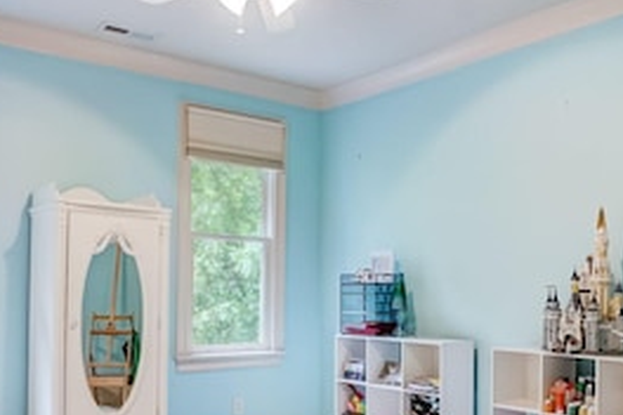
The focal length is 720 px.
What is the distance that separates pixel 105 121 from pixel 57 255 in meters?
1.08

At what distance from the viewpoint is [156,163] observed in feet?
15.4

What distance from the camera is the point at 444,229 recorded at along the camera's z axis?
14.6ft

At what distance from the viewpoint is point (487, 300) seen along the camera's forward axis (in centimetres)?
417

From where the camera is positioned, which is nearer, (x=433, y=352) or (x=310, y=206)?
(x=433, y=352)

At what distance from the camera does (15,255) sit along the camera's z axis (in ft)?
13.4

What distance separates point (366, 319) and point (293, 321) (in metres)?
0.78

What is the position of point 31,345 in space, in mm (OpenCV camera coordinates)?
(-1592, 794, 4009)

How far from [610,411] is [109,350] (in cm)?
258

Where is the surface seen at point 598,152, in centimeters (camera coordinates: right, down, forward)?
(145, -27, 367)

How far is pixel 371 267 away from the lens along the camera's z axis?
4912 mm

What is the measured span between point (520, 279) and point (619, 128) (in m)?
0.95

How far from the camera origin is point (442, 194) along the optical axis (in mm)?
4504

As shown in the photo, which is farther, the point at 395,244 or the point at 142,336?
the point at 395,244

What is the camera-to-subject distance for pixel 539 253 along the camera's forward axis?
3.90m

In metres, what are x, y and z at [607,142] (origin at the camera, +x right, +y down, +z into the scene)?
(1.48, -0.31, 3.64)

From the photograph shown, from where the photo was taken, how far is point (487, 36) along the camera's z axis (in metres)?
4.22

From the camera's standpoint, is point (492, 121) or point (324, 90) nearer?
point (492, 121)

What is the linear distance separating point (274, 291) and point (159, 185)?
1.14 metres

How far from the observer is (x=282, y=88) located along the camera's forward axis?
529 centimetres

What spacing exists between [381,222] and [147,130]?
1668 millimetres
